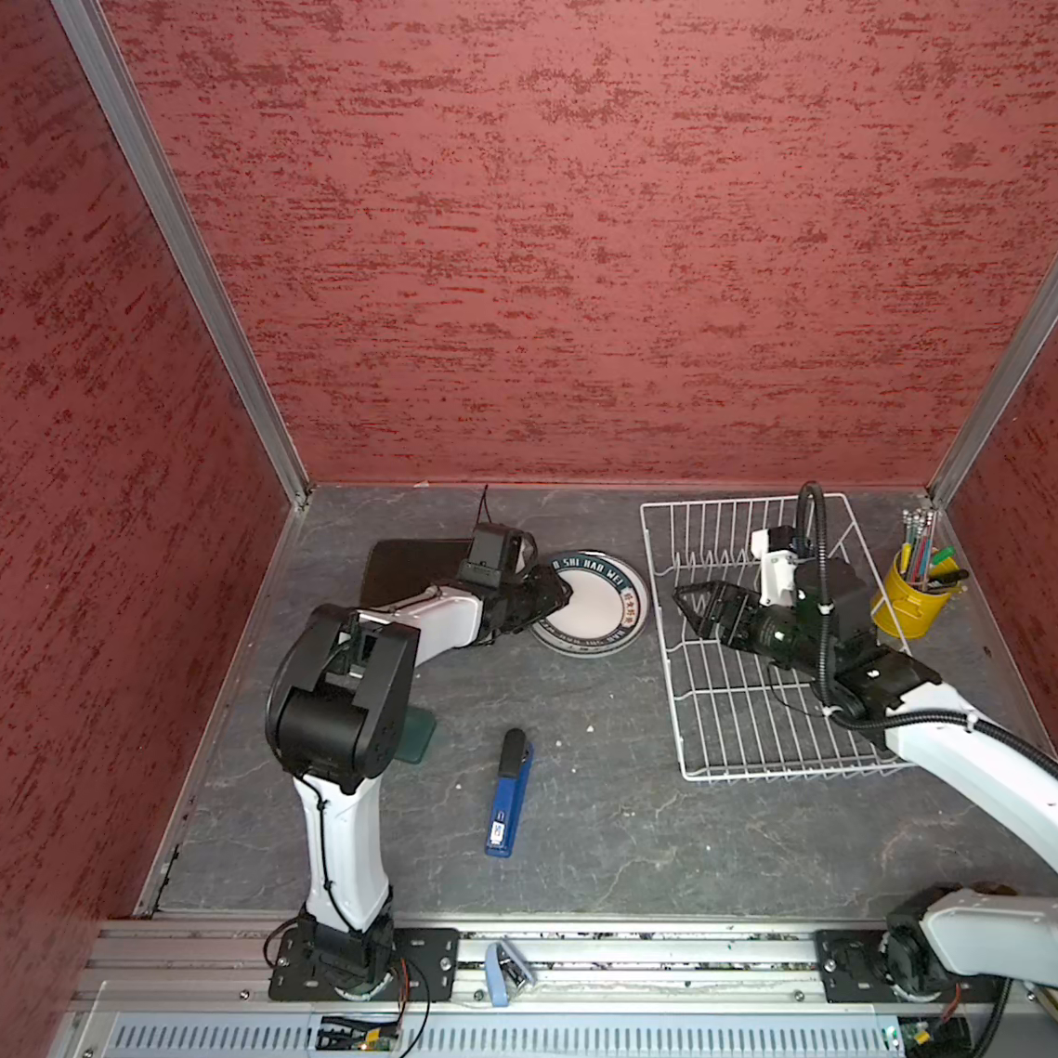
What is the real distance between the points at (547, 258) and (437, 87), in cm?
23.6
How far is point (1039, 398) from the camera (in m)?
1.037
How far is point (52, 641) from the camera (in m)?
0.700
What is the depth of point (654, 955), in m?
0.769
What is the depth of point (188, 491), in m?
0.942
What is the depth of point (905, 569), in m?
1.001
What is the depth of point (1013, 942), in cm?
54.6
